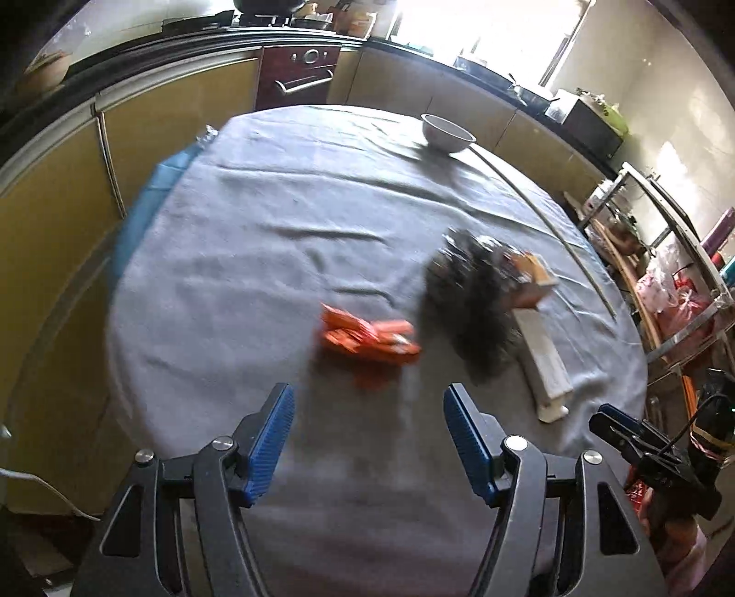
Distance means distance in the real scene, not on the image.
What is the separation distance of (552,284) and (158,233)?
415 millimetres

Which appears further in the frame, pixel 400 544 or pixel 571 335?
pixel 571 335

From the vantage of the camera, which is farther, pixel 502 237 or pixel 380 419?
pixel 502 237

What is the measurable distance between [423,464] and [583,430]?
8.26 inches

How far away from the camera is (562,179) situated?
1.203 metres

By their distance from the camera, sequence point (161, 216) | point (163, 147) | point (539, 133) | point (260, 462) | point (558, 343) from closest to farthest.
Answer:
point (260, 462), point (161, 216), point (558, 343), point (163, 147), point (539, 133)

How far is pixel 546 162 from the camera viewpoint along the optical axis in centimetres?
117.3

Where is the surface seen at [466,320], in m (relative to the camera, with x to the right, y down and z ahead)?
(0.083, 0.004, 0.225)

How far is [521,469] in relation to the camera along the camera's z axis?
6.2 cm

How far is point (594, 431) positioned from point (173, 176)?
19.83 inches

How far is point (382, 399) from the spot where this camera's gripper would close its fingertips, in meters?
0.069

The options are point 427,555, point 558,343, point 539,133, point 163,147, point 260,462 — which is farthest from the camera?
point 539,133

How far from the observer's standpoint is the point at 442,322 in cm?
24.7

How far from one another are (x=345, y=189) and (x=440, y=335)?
206 mm

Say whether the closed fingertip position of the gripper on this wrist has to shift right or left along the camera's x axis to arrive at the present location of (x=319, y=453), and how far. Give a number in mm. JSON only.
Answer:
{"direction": "left", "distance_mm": 30}

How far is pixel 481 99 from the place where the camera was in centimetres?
104.3

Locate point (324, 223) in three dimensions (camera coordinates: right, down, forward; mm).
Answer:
(-43, -93, 273)

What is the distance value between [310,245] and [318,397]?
139mm

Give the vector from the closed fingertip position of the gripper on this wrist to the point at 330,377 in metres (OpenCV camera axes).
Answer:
(-0.025, 0.008, 0.062)

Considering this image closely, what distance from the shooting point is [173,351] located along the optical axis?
0.165 meters

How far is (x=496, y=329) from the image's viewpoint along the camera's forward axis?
0.716 feet

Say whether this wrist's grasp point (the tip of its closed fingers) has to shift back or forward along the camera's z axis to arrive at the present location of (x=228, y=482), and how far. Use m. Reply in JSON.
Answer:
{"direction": "back", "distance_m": 0.069}

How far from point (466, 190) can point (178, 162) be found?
0.435 m

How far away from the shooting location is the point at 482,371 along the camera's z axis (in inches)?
9.08

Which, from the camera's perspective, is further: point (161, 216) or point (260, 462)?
point (161, 216)

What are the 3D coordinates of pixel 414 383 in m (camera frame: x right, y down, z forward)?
(0.036, 0.051, 0.208)

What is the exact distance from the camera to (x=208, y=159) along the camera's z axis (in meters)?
0.281
